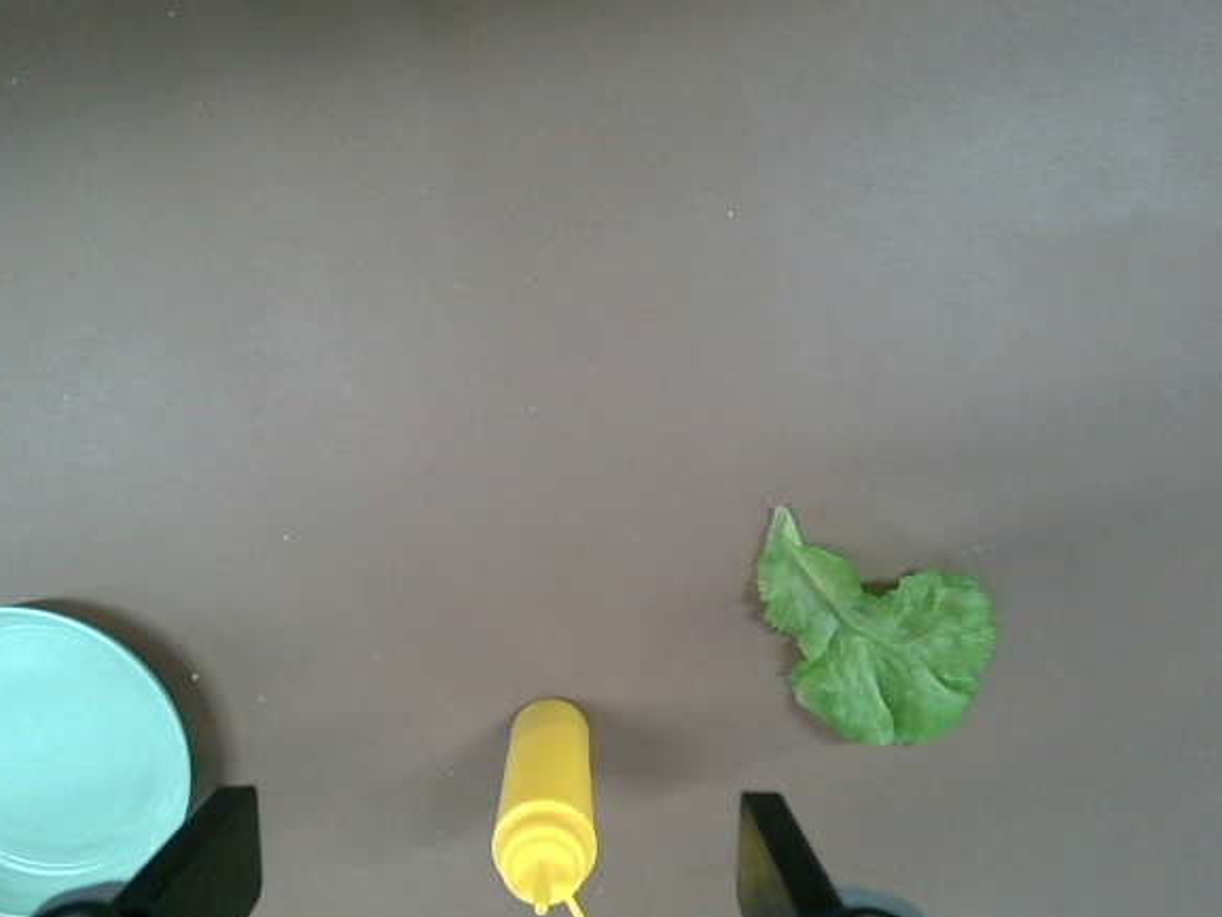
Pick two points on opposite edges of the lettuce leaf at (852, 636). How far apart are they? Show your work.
Real size ≈ 13.9 cm
Edges: (763, 603), (977, 684)
Size in pixels = sqrt((977 - 763)^2 + (684 - 603)^2) = 229 px
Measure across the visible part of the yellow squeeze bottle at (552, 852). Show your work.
Real size ≈ 4.6 cm
Edges: (497, 864), (596, 844)
Size in pixels = sqrt((596 - 497)^2 + (864 - 844)^2) = 101 px
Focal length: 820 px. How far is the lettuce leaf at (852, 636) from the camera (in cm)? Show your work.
Depth = focal length * real size / size in pixels = 820 * 13.9 / 229 = 49.8 cm
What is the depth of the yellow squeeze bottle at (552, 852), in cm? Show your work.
Depth = focal length * real size / size in pixels = 820 * 4.6 / 101 = 37.3 cm
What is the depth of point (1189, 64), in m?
0.448
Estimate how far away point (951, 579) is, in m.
0.485
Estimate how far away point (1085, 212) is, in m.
0.459
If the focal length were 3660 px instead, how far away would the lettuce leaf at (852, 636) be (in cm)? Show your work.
Depth = focal length * real size / size in pixels = 3660 * 13.9 / 229 = 222.2 cm
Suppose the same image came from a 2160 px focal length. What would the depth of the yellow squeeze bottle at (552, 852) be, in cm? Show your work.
Depth = focal length * real size / size in pixels = 2160 * 4.6 / 101 = 98.4 cm
